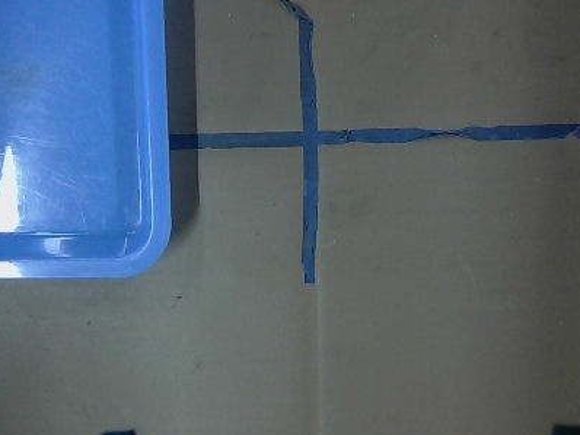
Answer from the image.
From the lens, the spot at pixel 37,270 is about 44.5 cm away.
The depth of the spot at pixel 564,270 is 47.9 cm.
The spot at pixel 465,172 lies at roughly 46.4 cm from the camera.
The camera is separated from the spot at pixel 504,362 by 49.3 cm.
The spot at pixel 429,183 is at a depth of 46.6 cm.
In this image, the depth of the spot at pixel 47,12 is roughly 44.1 cm.
In the real scene, the spot at pixel 564,270 and the spot at pixel 47,12 are separated by 39.4 cm, point to point.
